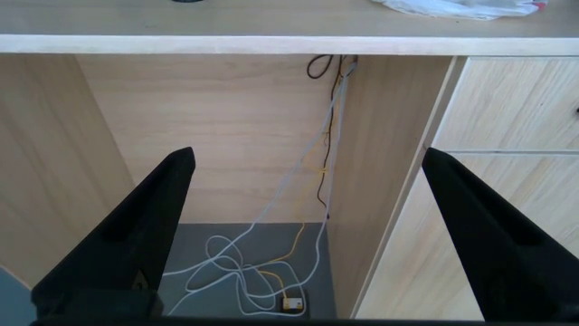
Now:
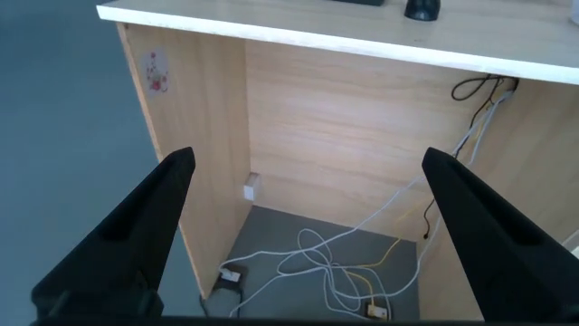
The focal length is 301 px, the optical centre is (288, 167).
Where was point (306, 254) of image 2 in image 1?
[215, 262]
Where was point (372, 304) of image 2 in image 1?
[285, 297]
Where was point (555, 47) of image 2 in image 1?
[298, 13]
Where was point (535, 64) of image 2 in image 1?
[253, 34]
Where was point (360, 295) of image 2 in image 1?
[274, 291]
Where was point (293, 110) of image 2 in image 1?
[156, 116]
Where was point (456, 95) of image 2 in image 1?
[312, 73]
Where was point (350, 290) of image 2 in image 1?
[264, 289]
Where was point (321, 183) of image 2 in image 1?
[215, 186]
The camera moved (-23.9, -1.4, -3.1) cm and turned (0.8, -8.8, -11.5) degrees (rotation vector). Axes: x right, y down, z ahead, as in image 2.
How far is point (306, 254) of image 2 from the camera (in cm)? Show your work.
In image 1: (215, 262)
Lens distortion: small
Corrected for the turn = (215, 262) rotated by (-0.8, 8.8, 11.5) degrees = (245, 252)
Parallax in x = 245 − 306 = -61 px
Pixels from centre = 245 − 288 = -43 px
Depth = (focal length × move right − pixels from centre × move ahead) ÷ parallax = (301 × (-23.9) − (-43) × (-3.1)) ÷ (-61) = (-7193.9 − 133.3) ÷ (-61) = -7327.2 ÷ (-61) = 120.1 cm
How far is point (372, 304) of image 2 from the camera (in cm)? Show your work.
In image 1: (285, 297)
Lens distortion: small
Corrected for the turn = (285, 297) rotated by (-0.8, 8.8, 11.5) degrees = (305, 304)
Parallax in x = 305 − 372 = -67 px
Pixels from centre = 305 − 288 = 17 px
Depth = (focal length × move right − pixels from centre × move ahead) ÷ parallax = (301 × (-23.9) − 17 × (-3.1)) ÷ (-67) = (-7193.9 − (-52.7)) ÷ (-67) = -7141.2 ÷ (-67) = 106.6 cm
